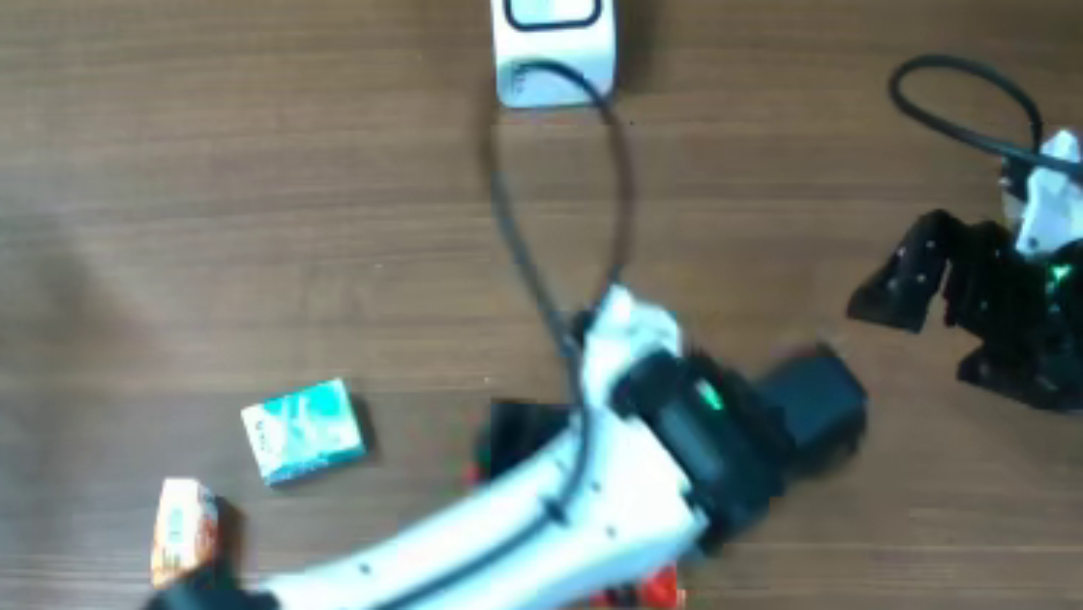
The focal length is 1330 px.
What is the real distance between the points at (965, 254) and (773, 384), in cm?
20.4
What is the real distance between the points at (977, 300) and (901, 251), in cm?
6.1
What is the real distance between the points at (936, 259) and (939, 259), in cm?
0.2
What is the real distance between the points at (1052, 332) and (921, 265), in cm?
7.8
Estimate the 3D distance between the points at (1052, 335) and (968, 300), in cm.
4.8
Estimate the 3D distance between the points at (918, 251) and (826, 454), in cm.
17.9
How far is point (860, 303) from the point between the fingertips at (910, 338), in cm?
5.6
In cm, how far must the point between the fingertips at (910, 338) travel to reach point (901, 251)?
8.3
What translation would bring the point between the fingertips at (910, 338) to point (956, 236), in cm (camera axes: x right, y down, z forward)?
0.0, -5.0, -8.2
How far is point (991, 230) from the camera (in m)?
0.738
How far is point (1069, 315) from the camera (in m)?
0.699
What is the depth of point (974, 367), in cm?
84.5
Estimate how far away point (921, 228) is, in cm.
75.0
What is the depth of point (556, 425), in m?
0.701
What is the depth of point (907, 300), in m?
0.741
